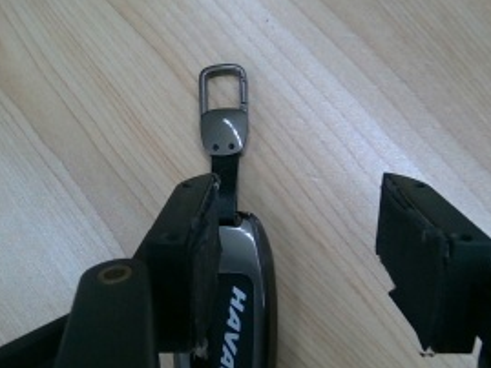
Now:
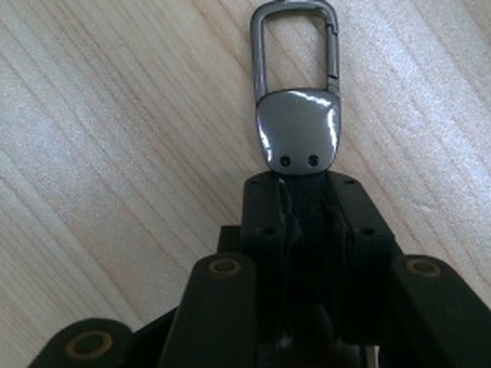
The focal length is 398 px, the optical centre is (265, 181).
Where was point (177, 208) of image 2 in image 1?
[160, 187]
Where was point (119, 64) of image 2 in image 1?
[129, 104]
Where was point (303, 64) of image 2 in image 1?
[234, 99]
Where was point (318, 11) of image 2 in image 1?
[235, 71]
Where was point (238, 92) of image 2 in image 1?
[196, 115]
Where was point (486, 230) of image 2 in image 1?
[355, 190]
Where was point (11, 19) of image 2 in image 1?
[72, 84]
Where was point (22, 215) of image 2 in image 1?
[63, 197]
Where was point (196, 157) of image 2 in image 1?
[172, 154]
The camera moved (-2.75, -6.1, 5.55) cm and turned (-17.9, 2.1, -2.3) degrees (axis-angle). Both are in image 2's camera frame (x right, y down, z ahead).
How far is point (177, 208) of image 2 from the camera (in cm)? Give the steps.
In image 1: (160, 187)
Lens distortion: small
Corrected for the turn = (160, 187) rotated by (17.9, -2.1, 2.3) degrees = (141, 54)
Parallax in y = 54 - 208 = -154 px
Pixels from centre = 54 - 181 = -127 px
Depth = (focal length * move down - pixels from centre * move ahead) / parallax = (398 * (-6.1) - (-127) * 5.55) / (-154) = (-2427.8 - (-704.85)) / (-154) = -1722.95 / (-154) = 11.2 cm
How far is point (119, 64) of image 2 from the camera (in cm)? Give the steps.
In image 1: (129, 104)
Lens distortion: small
Corrected for the turn = (129, 104) rotated by (17.9, -2.1, 2.3) degrees = (101, -47)
Parallax in y = -47 - 64 = -111 px
Pixels from centre = -47 - 181 = -228 px
Depth = (focal length * move down - pixels from centre * move ahead) / parallax = (398 * (-6.1) - (-228) * 5.55) / (-111) = (-2427.8 - (-1265.4)) / (-111) = -1162.4 / (-111) = 10.5 cm
